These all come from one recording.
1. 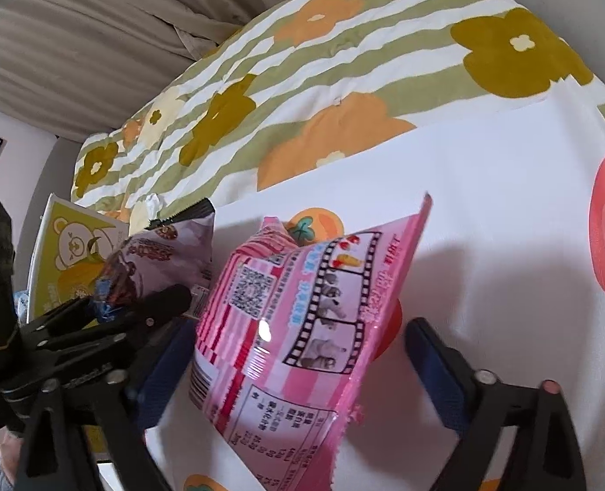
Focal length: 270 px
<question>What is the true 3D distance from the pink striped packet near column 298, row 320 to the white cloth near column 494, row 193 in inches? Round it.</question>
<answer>4 inches</answer>
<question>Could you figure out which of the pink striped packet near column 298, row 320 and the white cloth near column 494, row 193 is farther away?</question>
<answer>The white cloth</answer>
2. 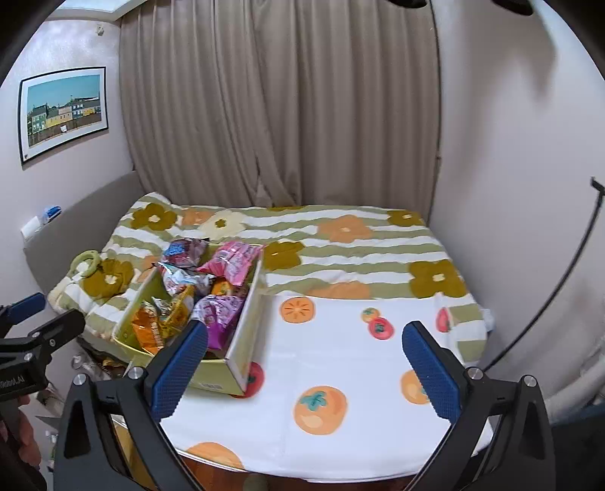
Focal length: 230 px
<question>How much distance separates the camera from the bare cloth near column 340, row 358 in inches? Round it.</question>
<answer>16 inches</answer>
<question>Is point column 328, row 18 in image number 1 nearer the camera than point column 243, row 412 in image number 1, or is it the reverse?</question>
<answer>Point column 243, row 412 in image number 1</answer>
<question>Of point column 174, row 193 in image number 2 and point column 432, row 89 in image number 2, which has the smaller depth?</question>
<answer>Point column 432, row 89 in image number 2</answer>
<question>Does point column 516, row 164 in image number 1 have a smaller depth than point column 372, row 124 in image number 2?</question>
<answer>Yes</answer>
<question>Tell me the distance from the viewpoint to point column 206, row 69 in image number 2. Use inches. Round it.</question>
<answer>40 inches</answer>
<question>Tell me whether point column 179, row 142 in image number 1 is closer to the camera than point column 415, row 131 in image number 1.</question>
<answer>No</answer>
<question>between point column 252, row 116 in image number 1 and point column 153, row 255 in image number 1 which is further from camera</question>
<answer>Point column 252, row 116 in image number 1</answer>
